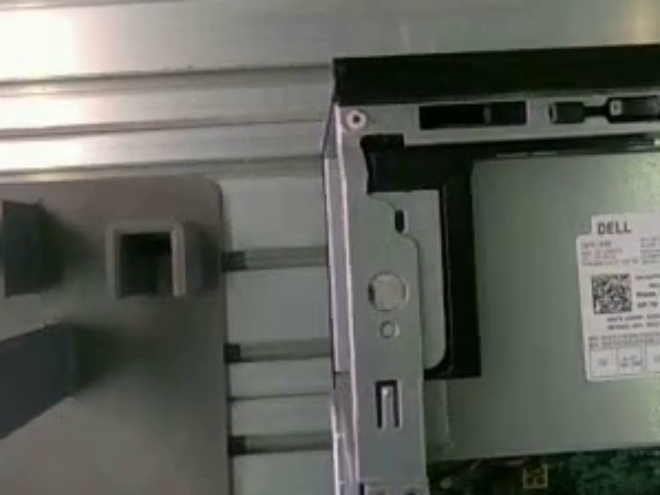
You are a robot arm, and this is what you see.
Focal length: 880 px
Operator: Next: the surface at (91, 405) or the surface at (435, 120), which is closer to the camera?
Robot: The surface at (435, 120).
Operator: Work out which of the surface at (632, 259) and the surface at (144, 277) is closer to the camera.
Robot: The surface at (632, 259).
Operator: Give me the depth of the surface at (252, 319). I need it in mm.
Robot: 380 mm.
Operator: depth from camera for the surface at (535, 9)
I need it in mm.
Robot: 382 mm.
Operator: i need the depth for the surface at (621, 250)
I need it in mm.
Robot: 224 mm.
